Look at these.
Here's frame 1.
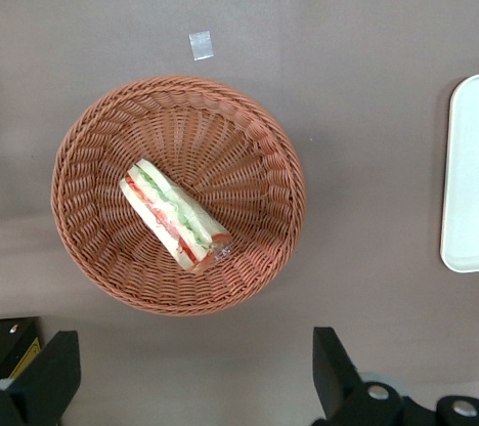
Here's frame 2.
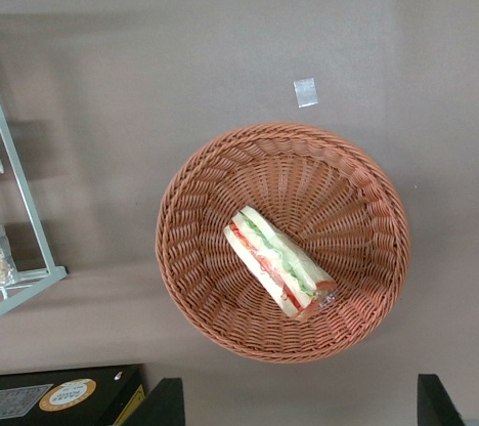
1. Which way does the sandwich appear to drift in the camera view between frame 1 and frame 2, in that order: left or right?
right
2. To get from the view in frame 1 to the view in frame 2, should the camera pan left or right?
left
